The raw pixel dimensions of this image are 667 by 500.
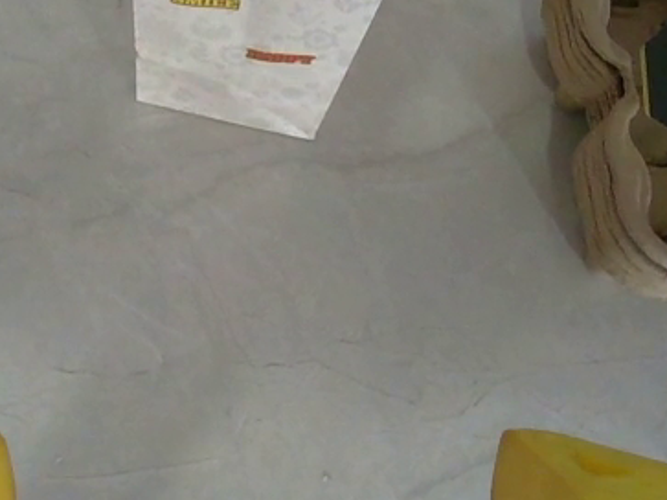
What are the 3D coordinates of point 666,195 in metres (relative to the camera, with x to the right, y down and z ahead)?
(0.189, -0.032, 0.436)

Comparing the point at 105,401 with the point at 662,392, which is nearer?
the point at 105,401

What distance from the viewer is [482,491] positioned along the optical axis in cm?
40.6

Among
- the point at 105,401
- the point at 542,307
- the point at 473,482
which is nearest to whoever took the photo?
the point at 105,401

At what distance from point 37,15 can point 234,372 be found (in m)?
0.25

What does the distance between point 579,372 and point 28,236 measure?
0.32 meters

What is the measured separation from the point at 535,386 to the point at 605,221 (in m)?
0.10

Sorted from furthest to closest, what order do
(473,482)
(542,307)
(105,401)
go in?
(542,307), (473,482), (105,401)

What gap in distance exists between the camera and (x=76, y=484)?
1.174ft

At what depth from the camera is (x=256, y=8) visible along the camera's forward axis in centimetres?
32.0

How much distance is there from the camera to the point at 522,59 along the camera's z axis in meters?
0.49

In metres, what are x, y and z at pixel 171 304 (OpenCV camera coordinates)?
(-0.089, 0.030, 0.394)

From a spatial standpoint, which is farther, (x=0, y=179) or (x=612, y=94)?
(x=612, y=94)

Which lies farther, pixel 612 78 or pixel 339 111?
pixel 339 111

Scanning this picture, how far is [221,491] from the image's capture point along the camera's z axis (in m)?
0.37

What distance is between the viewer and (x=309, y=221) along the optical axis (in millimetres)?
426

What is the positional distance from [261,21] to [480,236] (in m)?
0.20

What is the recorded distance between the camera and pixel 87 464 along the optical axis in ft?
1.19

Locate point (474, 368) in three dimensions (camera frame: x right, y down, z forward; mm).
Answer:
(78, 66, 425)

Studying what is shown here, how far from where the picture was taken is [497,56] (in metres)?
0.49

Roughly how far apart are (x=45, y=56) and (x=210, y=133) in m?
0.11

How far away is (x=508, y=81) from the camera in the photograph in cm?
48.7

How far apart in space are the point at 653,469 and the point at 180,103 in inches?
14.66
